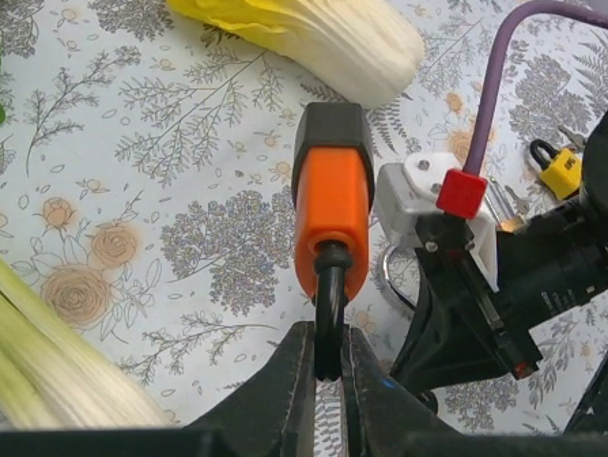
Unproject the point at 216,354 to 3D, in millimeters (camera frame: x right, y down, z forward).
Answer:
(-57, 83, 349)

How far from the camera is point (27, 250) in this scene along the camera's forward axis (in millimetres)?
331

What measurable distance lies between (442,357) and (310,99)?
0.808 ft

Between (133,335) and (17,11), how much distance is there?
0.241 metres

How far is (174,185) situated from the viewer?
0.385 m

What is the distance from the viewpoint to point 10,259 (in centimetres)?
32.6

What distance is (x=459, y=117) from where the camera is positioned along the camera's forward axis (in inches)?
20.76

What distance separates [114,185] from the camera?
36.8 cm

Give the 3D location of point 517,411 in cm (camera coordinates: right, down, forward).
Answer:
(17.8, 15.2, 42.3)

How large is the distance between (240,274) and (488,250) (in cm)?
17.9

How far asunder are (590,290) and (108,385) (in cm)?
27.0

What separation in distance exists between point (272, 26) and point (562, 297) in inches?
11.04

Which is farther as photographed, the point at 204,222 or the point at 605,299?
the point at 605,299

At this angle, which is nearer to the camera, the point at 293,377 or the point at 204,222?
the point at 293,377

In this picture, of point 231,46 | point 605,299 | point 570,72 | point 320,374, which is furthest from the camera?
point 570,72

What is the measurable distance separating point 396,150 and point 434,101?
0.081 meters

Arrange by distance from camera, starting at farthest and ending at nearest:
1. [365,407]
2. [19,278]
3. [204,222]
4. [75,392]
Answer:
[204,222] → [19,278] → [75,392] → [365,407]

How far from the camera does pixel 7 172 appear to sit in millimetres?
345

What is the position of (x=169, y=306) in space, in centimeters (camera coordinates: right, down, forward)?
(-8.7, 5.1, 35.0)

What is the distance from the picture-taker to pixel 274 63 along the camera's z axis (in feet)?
1.514

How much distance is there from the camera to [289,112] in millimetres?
448

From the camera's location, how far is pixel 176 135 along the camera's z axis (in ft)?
1.313

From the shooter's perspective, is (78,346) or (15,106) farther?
(15,106)
